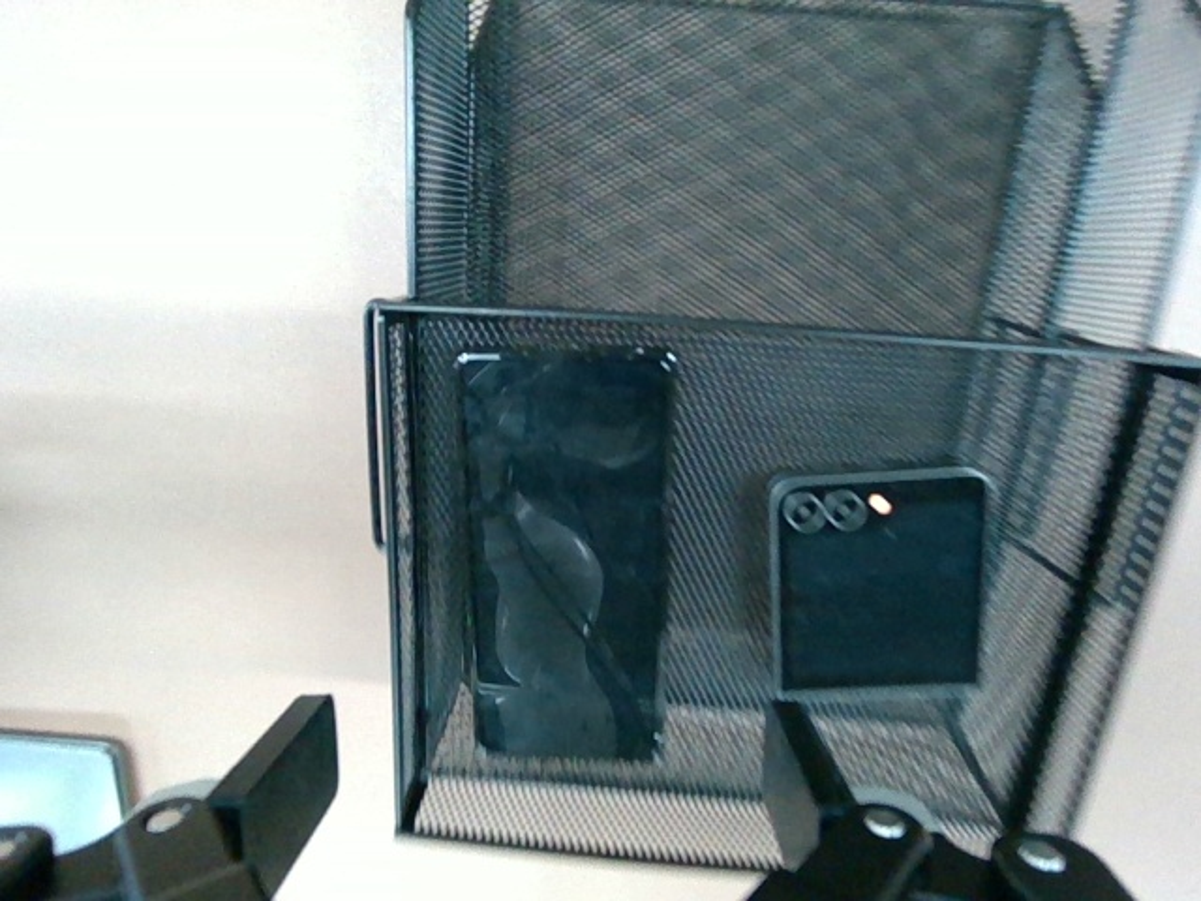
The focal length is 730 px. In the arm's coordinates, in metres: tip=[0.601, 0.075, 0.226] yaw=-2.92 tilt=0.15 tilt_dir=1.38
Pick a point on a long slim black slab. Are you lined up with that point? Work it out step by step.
Long slim black slab: at (567, 552)
Spot straight below the gripper: (596, 514)
Gap right in the image ≈ -0.012 m
Gap up in the image ≈ -0.017 m
Image right, in the arm's axes = (cos(yaw), sin(yaw)) = (cos(-2.92), sin(-2.92)) = (-0.976, -0.220)
Image up, in the arm's axes = (-sin(yaw), cos(yaw)) = (0.220, -0.976)
Move = gap right * image right + gap up * image up = -0.012 * (-0.976, -0.220) + (-0.017) * (0.220, -0.976) = (0.008, 0.019) m
New position = tip + move = (0.601, 0.075) + (0.008, 0.019) = (0.609, 0.094) m
Distance to move = sqrt(0.008^2 + 0.019^2) = 0.021 m
Lined up (within 0.02 m)? 0.021 >= 0.02, so no
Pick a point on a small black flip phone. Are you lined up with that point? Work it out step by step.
Small black flip phone: at (882, 584)
Spot straight below the gripper: (596, 514)
Gap right in the image ≈ 0.101 m
Gap up in the image ≈ -0.007 m
Image right, in the arm's axes = (cos(yaw), sin(yaw)) = (cos(-2.92), sin(-2.92)) = (-0.976, -0.220)
Image up, in the arm's axes = (-sin(yaw), cos(yaw)) = (0.220, -0.976)
Move = gap right * image right + gap up * image up = 0.101 * (-0.976, -0.220) + (-0.007) * (0.220, -0.976) = (-0.100, -0.015) m
New position = tip + move = (0.601, 0.075) + (-0.100, -0.015) = (0.501, 0.060) m
Distance to move = sqrt((-0.100)^2 + (-0.015)^2) = 0.101 m
Lined up (within 0.02 m)? 0.101 >= 0.02, so no
